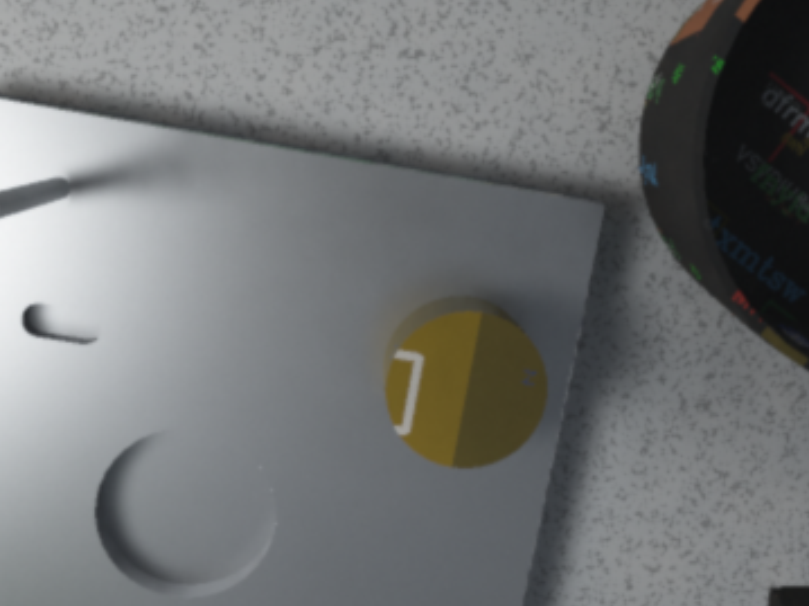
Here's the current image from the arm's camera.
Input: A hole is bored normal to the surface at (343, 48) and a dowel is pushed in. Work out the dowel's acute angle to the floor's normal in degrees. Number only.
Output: 0
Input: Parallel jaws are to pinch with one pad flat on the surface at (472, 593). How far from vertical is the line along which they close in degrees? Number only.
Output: 0
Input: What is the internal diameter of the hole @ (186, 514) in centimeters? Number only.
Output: 4
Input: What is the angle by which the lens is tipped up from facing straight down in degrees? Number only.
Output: 12
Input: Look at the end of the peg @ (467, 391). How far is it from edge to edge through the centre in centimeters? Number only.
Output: 3
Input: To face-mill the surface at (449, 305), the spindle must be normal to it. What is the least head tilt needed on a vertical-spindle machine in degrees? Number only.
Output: 86
